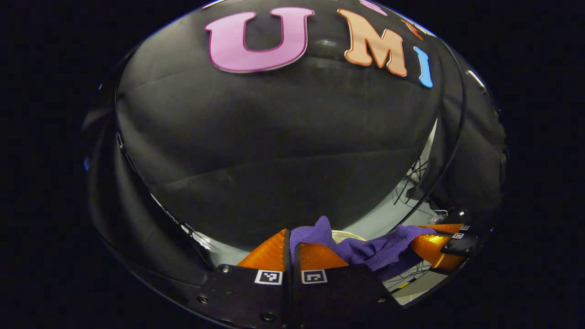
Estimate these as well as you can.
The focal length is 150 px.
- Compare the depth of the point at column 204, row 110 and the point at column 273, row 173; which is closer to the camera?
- the point at column 204, row 110
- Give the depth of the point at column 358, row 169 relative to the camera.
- 49.0 centimeters
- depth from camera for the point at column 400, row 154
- 49.3 centimeters
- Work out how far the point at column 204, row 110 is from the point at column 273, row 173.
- 28.3 centimeters
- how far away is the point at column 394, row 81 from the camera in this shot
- 30.8 centimeters
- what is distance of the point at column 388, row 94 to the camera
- 33.7 centimeters
